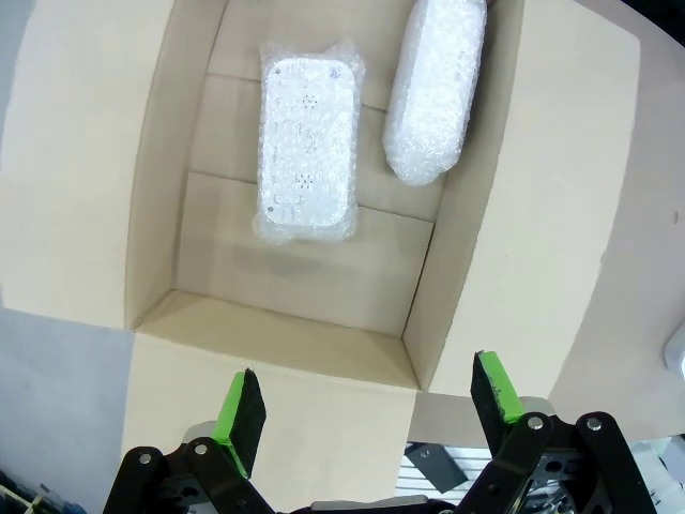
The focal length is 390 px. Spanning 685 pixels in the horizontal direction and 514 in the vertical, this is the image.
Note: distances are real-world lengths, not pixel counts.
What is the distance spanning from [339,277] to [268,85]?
193 mm

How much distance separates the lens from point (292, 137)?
29.3 cm

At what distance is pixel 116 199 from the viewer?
254 mm

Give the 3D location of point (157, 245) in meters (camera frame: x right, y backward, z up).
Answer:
(-0.166, -0.323, 0.014)

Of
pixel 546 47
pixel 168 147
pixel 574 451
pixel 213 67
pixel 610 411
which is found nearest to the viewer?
pixel 574 451

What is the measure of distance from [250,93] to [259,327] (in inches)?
8.63

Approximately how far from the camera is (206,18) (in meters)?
0.28

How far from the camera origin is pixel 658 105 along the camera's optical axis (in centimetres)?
33.6

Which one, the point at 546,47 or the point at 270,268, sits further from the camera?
the point at 270,268

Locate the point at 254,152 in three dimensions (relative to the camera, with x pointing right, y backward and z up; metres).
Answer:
(-0.082, -0.348, 0.102)

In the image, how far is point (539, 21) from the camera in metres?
0.22

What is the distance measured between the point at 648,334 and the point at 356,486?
0.45 meters

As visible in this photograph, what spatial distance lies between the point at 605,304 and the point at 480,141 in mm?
287

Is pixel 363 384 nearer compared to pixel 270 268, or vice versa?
pixel 363 384

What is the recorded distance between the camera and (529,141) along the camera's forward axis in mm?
248

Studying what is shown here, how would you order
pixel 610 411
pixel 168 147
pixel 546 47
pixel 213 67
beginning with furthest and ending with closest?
1. pixel 610 411
2. pixel 213 67
3. pixel 168 147
4. pixel 546 47

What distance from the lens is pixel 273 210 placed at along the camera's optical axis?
0.31 meters

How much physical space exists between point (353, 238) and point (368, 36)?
19.4 cm

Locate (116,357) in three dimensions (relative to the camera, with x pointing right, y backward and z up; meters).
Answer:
(-0.946, -1.401, -0.401)

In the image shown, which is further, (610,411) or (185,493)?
(610,411)

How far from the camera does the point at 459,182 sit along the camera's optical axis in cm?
32.1

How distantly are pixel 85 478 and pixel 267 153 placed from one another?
2.38 m

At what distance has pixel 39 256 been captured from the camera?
9.80 inches
